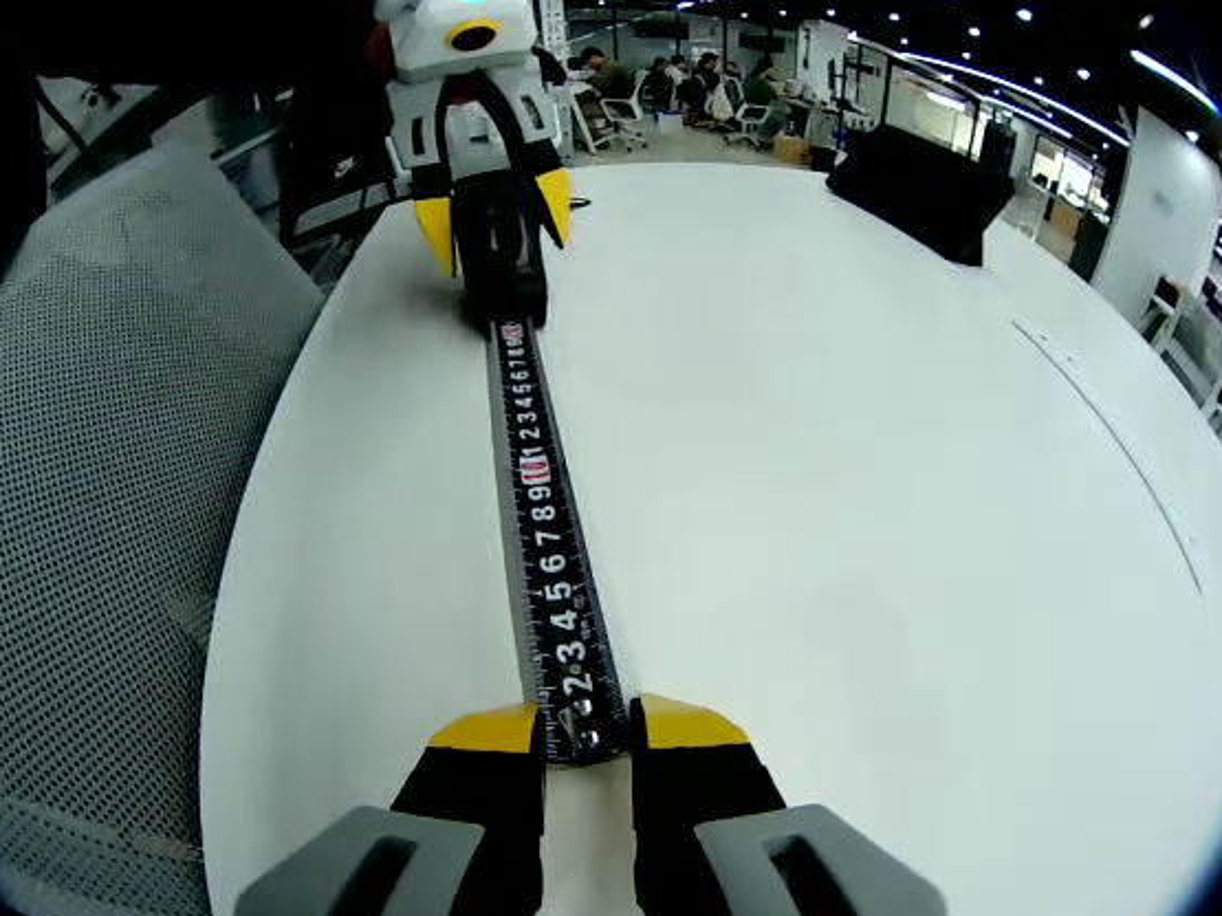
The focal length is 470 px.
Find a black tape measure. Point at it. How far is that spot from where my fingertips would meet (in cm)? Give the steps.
Where the fingertips would meet: pixel (586, 696), depth ≈ 12.5 cm
Black tape measure: pixel (573, 681), depth ≈ 12.0 cm
Forward = object depth - fingertip depth = 12.0 - 12.5 = -0.5 cm
Right of the fingertips ≈ -0.4 cm
Down from the fingertips ≈ -0.8 cm
Distance = √(forward² + right² + down²) = √((-0.5)² + (-0.4)² + (-0.8)²) = 1.0 cm
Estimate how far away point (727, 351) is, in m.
0.23
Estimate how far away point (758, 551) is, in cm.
15.7
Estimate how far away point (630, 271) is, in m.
0.30
